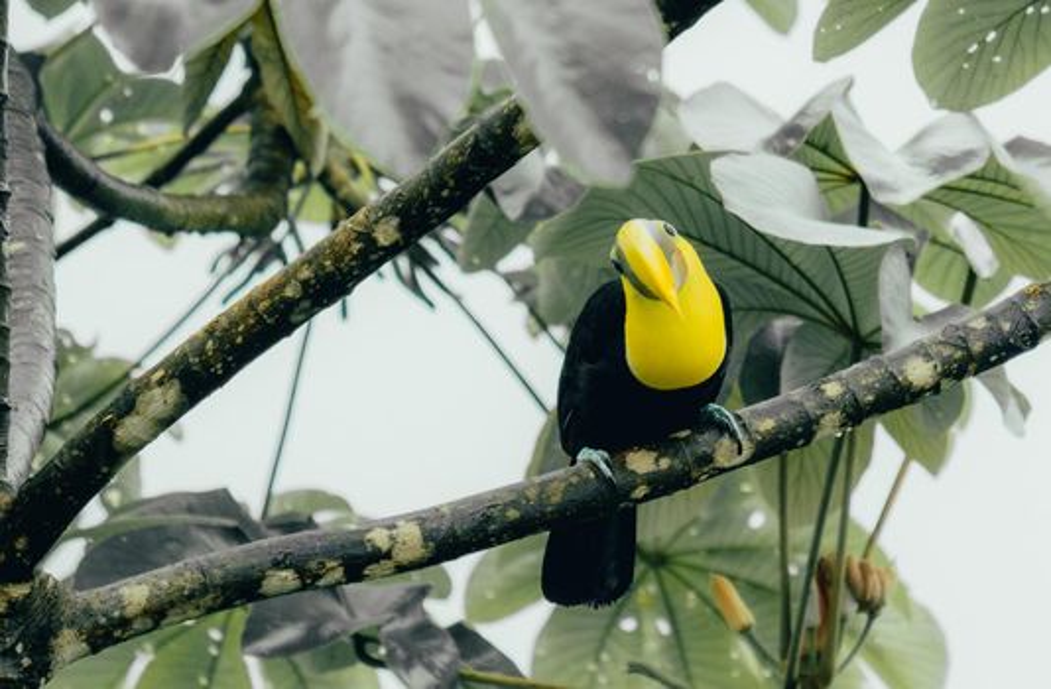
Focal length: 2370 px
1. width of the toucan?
0.19 m
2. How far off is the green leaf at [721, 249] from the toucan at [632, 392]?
0.19 m
